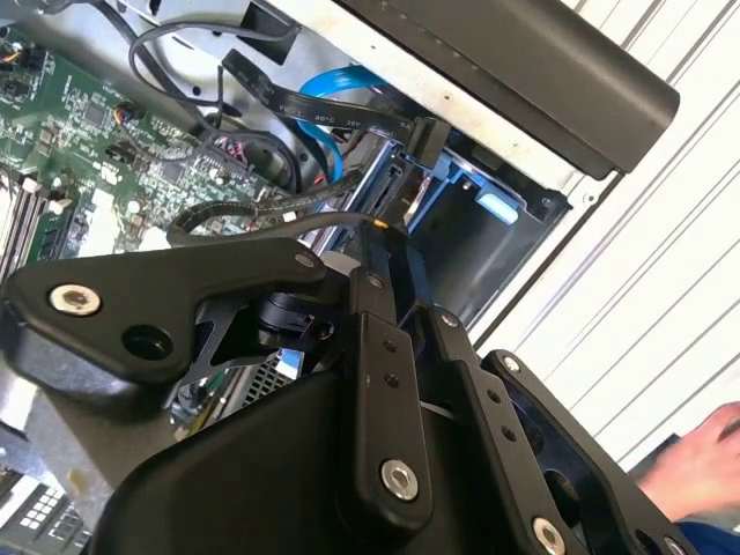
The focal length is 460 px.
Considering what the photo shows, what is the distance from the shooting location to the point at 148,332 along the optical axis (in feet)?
0.249

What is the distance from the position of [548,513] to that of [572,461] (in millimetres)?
30

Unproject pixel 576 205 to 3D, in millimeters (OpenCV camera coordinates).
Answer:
(73, -25, 160)

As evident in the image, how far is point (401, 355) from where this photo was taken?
0.097 metres

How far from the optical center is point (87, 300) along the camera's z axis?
0.074 m

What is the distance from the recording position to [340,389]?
3.53 inches

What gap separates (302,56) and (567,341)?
0.987 ft

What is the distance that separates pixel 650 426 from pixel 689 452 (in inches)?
7.93

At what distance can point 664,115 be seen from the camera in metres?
0.148

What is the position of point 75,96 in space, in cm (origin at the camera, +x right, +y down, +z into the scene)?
(-19.0, -11.6, 29.4)

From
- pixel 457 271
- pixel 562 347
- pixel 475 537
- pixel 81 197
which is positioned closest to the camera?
pixel 475 537

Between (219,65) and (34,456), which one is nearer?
(34,456)

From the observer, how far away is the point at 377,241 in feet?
0.507

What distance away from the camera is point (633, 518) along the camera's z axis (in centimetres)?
8.4

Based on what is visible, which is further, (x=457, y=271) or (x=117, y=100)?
(x=117, y=100)

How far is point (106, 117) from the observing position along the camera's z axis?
11.72 inches

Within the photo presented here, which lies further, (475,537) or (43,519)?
(43,519)

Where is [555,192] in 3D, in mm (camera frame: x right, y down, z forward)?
(66, -29, 161)

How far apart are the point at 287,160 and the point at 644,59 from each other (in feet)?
0.787

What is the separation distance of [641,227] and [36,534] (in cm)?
48.9

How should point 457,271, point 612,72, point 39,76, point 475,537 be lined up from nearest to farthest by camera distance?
point 475,537, point 612,72, point 457,271, point 39,76

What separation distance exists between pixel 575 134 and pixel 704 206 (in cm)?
24.8

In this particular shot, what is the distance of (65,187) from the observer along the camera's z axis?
0.317m
